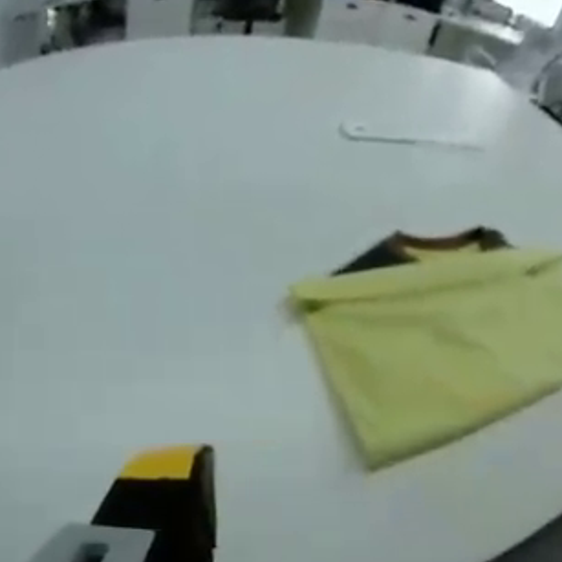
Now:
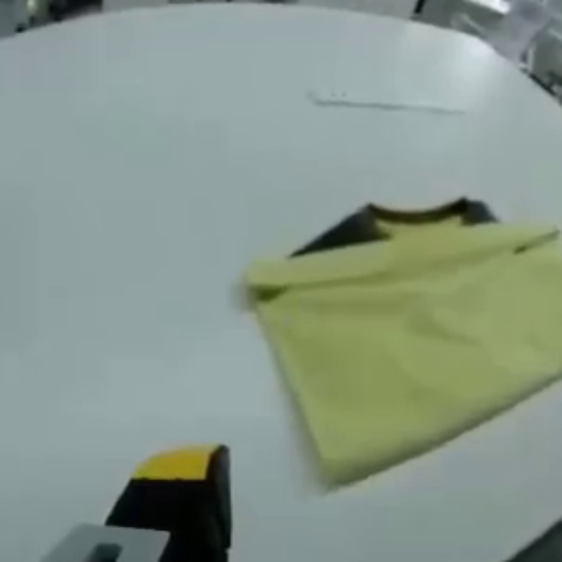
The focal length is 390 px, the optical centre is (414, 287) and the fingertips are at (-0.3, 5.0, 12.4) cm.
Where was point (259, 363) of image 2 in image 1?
[303, 367]
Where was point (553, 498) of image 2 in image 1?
out of view
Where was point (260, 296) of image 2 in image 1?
[308, 308]
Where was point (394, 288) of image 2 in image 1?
[422, 304]
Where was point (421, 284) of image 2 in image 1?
[446, 301]
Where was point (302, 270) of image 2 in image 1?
[343, 287]
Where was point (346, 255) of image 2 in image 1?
[380, 275]
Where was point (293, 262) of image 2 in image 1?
[335, 280]
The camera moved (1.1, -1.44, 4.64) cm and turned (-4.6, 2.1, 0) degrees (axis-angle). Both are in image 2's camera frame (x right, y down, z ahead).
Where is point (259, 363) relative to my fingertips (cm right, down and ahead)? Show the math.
In image 1: (303, 367)
Lens distortion: too large to triangulate
Depth by eye ~ 25.7 cm
Right of the camera ~ -11.0 cm
Down from the camera ~ 5.4 cm
Offset = (right, down, depth) - fingertips = (-11.0, 5.4, 25.7) - (-0.3, 5.0, 12.4) = (-10.7, 0.4, 13.3) cm
If I closed now, would that point be between the fingertips? no
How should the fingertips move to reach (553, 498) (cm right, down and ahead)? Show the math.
In image 1: out of view, so can't triangulate
Depth by eye ~ 26.6 cm
Right of the camera ~ 11.2 cm
Down from the camera ~ 17.0 cm
Offset = (right, down, depth) - fingertips = (11.2, 17.0, 26.6) - (-0.3, 5.0, 12.4) = (11.5, 12.0, 14.2) cm
If I closed now, would that point be between the fingertips? no
